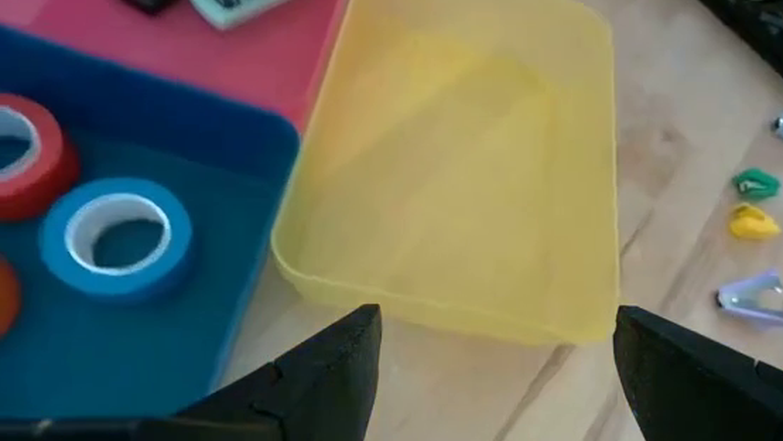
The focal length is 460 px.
how far forward along the gripper's axis is the empty yellow tray at (462, 164) relative to the finger tips
Reply in plain English. That'd be 239 mm.
how much do we translate the arm in the plane perpendicular to the gripper's axis to target the blue tray at (164, 332)
Reply in plain English. 160 mm to the left and 71 mm down in the tool frame.
What lateral offset separates the empty yellow tray at (462, 164) from the gripper's fingertips? Reply in plain English. Approximately 3 mm to the left.
Still short of the blue tray at (164, 332) after the jaws advance 200 mm straight ahead? no
